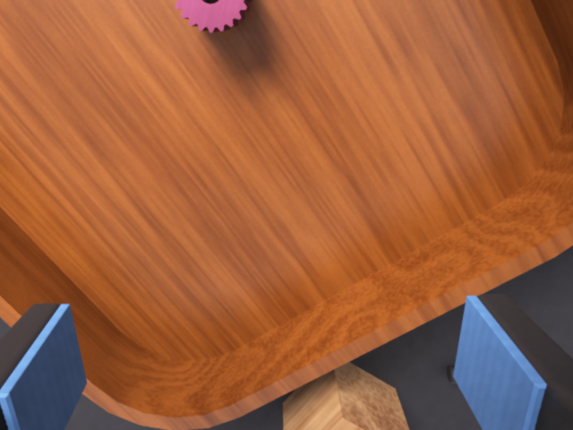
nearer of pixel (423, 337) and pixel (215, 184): Pixel (215, 184)
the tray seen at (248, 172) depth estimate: 17.1 cm
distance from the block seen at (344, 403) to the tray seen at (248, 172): 9.8 cm
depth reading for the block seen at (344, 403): 18.2 cm
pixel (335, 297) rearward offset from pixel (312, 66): 3.3 cm
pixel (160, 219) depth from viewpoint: 17.8 cm
